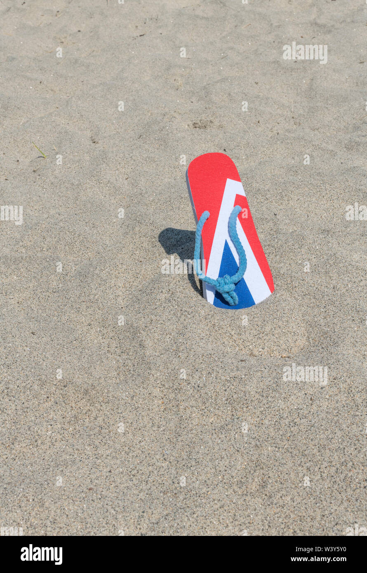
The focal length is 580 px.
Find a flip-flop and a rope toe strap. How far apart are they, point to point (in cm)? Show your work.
Flip-flop: at (225, 235), depth ~ 77.1 cm
Rope toe strap: at (224, 280), depth ~ 75.2 cm
Difference across the image ~ 6.0 cm
Depth difference = 77.1 - 75.2 = 1.9 cm
Distance = sqrt(difference across the image**2 + depth difference**2) = sqrt(6.0**2 + 1.9**2) = 6.3 cm
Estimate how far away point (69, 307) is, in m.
0.80
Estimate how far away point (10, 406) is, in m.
0.70
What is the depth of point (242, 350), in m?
0.73
